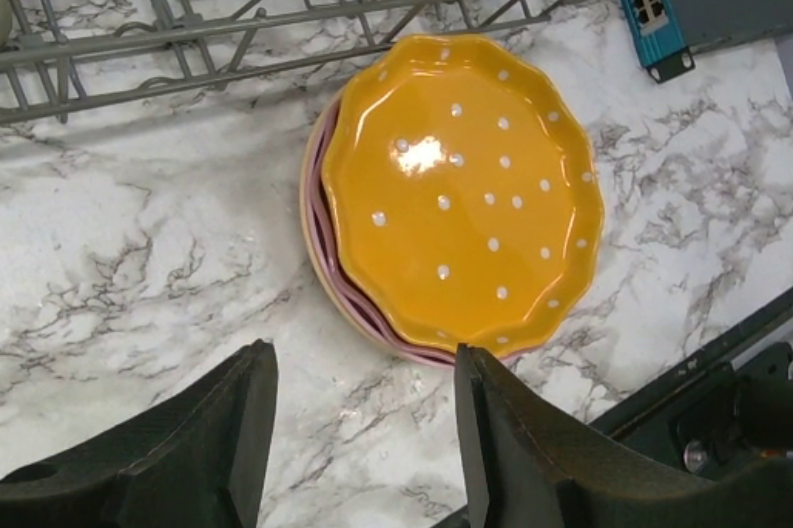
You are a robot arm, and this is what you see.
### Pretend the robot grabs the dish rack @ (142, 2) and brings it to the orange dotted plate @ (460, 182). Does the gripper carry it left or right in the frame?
right

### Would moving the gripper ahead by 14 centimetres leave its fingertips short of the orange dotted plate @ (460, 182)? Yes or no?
yes

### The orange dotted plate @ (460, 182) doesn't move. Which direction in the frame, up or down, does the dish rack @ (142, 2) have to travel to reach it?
down

